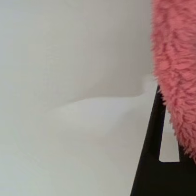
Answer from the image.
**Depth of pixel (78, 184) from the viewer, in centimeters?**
Pixel (78, 184) lies at roughly 22.4 centimeters from the camera.

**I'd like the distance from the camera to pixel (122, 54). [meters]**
Looking through the camera, pixel (122, 54) is about 0.222 meters away.

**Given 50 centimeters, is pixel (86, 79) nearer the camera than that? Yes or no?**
yes

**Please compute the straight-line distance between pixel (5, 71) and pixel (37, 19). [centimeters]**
Going straight from pixel (5, 71) to pixel (37, 19) covers 4.6 centimeters.

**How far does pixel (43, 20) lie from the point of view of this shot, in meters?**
The distance from the camera to pixel (43, 20) is 0.245 meters.

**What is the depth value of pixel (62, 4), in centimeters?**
The z-distance from the camera to pixel (62, 4) is 24.2 centimeters.

